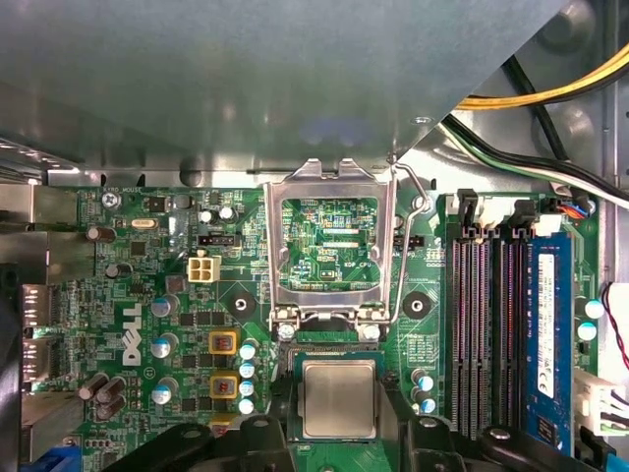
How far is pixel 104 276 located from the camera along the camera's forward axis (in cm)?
16.5

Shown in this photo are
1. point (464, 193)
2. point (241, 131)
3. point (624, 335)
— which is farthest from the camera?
point (624, 335)

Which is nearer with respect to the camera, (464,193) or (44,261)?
(44,261)

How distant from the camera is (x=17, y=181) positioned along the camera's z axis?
160mm

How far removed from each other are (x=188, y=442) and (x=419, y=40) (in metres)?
0.097

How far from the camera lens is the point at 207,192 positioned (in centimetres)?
16.7

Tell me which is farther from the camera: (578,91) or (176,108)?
(578,91)

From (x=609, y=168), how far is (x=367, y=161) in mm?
117

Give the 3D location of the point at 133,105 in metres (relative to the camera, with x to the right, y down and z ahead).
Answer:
(-0.043, -0.032, 0.092)

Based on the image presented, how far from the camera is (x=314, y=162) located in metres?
0.138

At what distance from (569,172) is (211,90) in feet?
0.502

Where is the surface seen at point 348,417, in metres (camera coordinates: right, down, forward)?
(0.014, 0.072, 0.158)

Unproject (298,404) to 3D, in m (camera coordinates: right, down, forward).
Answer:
(-0.006, 0.065, 0.155)

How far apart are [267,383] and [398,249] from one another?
0.261 ft

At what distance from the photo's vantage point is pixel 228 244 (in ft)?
0.540

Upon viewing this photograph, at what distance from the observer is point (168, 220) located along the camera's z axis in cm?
16.6

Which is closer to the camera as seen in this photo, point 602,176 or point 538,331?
point 538,331

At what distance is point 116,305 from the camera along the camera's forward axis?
0.165 metres

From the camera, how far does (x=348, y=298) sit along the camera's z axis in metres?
0.163

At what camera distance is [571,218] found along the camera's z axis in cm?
16.8

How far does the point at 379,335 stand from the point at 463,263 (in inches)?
1.86

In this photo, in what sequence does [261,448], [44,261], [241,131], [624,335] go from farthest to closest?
[624,335] → [44,261] → [241,131] → [261,448]

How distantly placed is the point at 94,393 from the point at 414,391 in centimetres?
13.2
